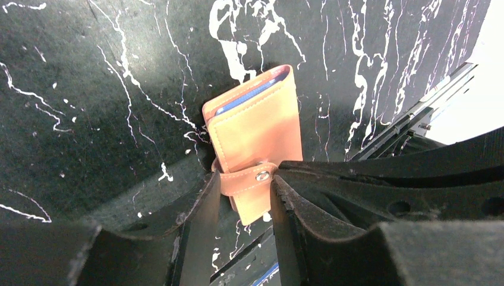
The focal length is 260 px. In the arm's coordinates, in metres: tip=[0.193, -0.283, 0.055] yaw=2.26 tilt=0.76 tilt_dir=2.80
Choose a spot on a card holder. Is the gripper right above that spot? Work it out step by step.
Card holder: at (254, 132)
Going straight down, the gripper lands at: (223, 161)
Offset right in the image: about 0.023 m
Offset up in the image: about 0.014 m
Image right, in the arm's axes = (cos(yaw), sin(yaw)) = (cos(2.26), sin(2.26)) = (-0.636, 0.772)
Image up, in the arm's axes = (-sin(yaw), cos(yaw)) = (-0.772, -0.636)
Move = offset right * image right + offset up * image up = 0.023 * (-0.636, 0.772) + 0.014 * (-0.772, -0.636) = (-0.025, 0.009) m
Target = tip + move = (0.193, -0.283) + (-0.025, 0.009) = (0.168, -0.274) m
Distance to move = sqrt((-0.025)^2 + 0.009^2) = 0.027 m
Lined up (within 0.02 m)? 0.027 >= 0.02, so no
